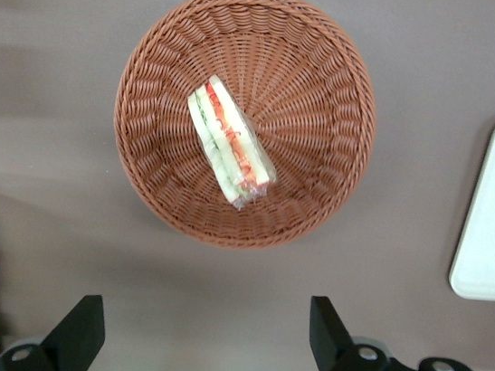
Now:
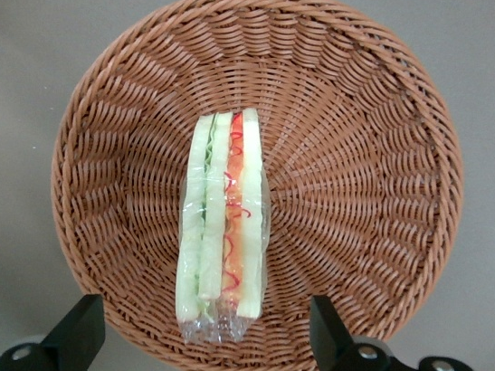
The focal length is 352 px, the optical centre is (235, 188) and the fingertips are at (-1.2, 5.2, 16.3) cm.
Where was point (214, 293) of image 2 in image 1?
[240, 179]
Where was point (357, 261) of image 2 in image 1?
[323, 157]
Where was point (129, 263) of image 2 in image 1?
[197, 206]
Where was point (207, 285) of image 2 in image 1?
[235, 178]
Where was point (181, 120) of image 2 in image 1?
[179, 106]
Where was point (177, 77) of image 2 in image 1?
[162, 82]
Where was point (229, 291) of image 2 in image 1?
[248, 175]
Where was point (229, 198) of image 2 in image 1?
[225, 131]
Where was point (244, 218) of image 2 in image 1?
[238, 136]
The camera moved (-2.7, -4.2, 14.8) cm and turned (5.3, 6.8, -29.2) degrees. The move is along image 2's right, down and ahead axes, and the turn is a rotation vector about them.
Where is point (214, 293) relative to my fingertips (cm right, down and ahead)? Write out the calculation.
Same point in image 1: (240, 179)
Lens distortion: small
Without the rotation = (240, 179) rotated by (-5.3, -6.8, 29.2) degrees = (195, 203)
Disparity in y = 203 - 293 = -90 px
Pixels from centre = 203 - 188 = 15 px
Depth = (focal length * move down - pixels from centre * move ahead) / disparity = (352 * (-4.2) - 15 * 14.8) / (-90) = (-1478.4 - 222) / (-90) = -1700.4 / (-90) = 18.9 cm
Right of the camera = (x - centre x) * depth / focal length = (214 - 235) * 18.9 / 352 = -1.1 cm
Down from the camera = (y - centre y) * depth / focal length = (293 - 188) * 18.9 / 352 = 5.6 cm
From the fingertips = (right, down, depth) - fingertips = (-1.1, 5.6, 18.9) - (-1.2, 5.2, 16.3) = (0.1, 0.4, 2.6) cm
Would the fingertips close on that exact spot? no
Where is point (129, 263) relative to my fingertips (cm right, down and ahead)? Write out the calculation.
Same point in image 1: (197, 206)
Lens distortion: small
Without the rotation = (197, 206) rotated by (-5.3, -6.8, 29.2) degrees = (143, 206)
Disparity in y = 206 - 263 = -57 px
Pixels from centre = 206 - 188 = 18 px
Depth = (focal length * move down - pixels from centre * move ahead) / disparity = (352 * (-4.2) - 18 * 14.8) / (-57) = (-1478.4 - 266.4) / (-57) = -1744.8 / (-57) = 30.6 cm
Right of the camera = (x - centre x) * depth / focal length = (129 - 235) * 30.6 / 352 = -9.2 cm
Down from the camera = (y - centre y) * depth / focal length = (263 - 188) * 30.6 / 352 = 6.5 cm
From the fingertips = (right, down, depth) - fingertips = (-9.2, 6.5, 30.6) - (-1.2, 5.2, 16.3) = (-8.0, 1.3, 14.3) cm
Would the fingertips close on that exact spot? no
